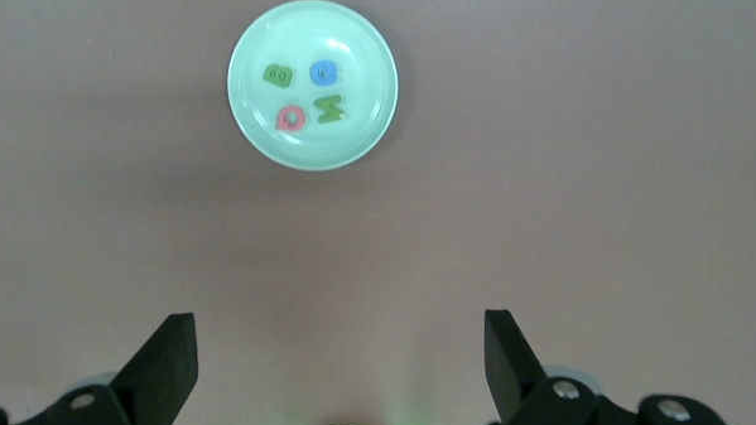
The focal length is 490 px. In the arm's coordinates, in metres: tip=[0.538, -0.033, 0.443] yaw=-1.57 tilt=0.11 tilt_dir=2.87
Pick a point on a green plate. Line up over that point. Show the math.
Green plate: pixel (312, 82)
Where the gripper would land: (370, 113)
Gap right in the image ≈ -0.069 m
Gap up in the image ≈ 0.037 m
Image right, in the arm's axes = (cos(yaw), sin(yaw)) = (cos(-1.57), sin(-1.57)) = (0.001, -1.000)
Image up, in the arm's axes = (-sin(yaw), cos(yaw)) = (1.000, 0.001)
Move = gap right * image right + gap up * image up = -0.069 * (0.001, -1.000) + 0.037 * (1.000, 0.001) = (0.037, 0.069) m
Goal = tip + move = (0.538, -0.033) + (0.037, 0.069) = (0.575, 0.036) m
Length of the move = sqrt(0.037^2 + 0.069^2) = 0.078 m
Lined up already (within 0.02 m)? 0.078 >= 0.02, so no
